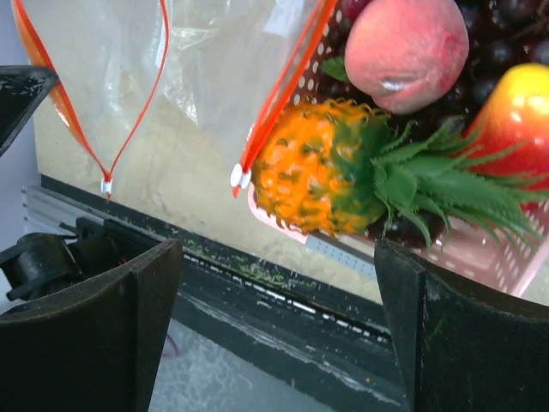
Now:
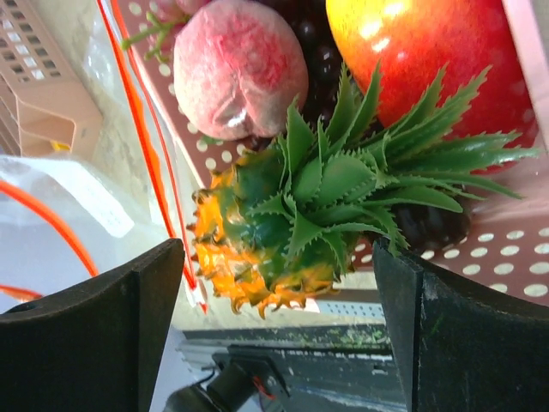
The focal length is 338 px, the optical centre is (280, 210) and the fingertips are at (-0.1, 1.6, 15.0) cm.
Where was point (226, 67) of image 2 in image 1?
[438, 57]
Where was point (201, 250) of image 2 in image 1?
[292, 154]
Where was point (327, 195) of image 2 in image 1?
[431, 185]
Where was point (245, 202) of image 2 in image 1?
[362, 148]
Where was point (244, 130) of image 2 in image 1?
[383, 94]
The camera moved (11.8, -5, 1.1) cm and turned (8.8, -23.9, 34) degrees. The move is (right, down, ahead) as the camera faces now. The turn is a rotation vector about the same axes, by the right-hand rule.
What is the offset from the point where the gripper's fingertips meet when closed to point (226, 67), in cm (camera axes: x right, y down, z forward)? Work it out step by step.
In image 1: (438, 57)
Lens distortion: small
Without the rotation = (438, 57) rotated by (-8.8, 23.9, -34) degrees = (492, -31)
Parallax in x = 492 - 226 = 266 px
Pixels from centre = 492 - 280 = 212 px
Depth = (focal length * move right - pixels from centre * move ahead) / parallax = (338 * 11.8 - 212 * 1.1) / 266 = (3988.4 - 233.2) / 266 = 3755.2 / 266 = 14.1 cm
Right of the camera = (x - centre x) * depth / focal length = (226 - 280) * 14.1 / 338 = -2.3 cm
Down from the camera = (y - centre y) * depth / focal length = (67 - 210) * 14.1 / 338 = -6.0 cm
Offset = (right, down, depth) - fingertips = (-2.3, -6.0, 14.1) - (-0.1, 1.6, 15.0) = (-2.2, -7.6, -0.9) cm
If I closed now, would that point be between the fingertips? no
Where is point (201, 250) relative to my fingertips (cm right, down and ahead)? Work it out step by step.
In image 1: (292, 154)
Lens distortion: small
Without the rotation = (292, 154) rotated by (-8.8, 23.9, -34) degrees = (412, 161)
Parallax in x = 412 - 201 = 211 px
Pixels from centre = 412 - 280 = 132 px
Depth = (focal length * move right - pixels from centre * move ahead) / parallax = (338 * 11.8 - 132 * 1.1) / 211 = (3988.4 - 145.2) / 211 = 3843.2 / 211 = 18.2 cm
Right of the camera = (x - centre x) * depth / focal length = (201 - 280) * 18.2 / 338 = -4.3 cm
Down from the camera = (y - centre y) * depth / focal length = (250 - 210) * 18.2 / 338 = 2.2 cm
Offset = (right, down, depth) - fingertips = (-4.3, 2.2, 18.2) - (-0.1, 1.6, 15.0) = (-4.2, 0.6, 3.2) cm
If I closed now, would that point be between the fingertips? no
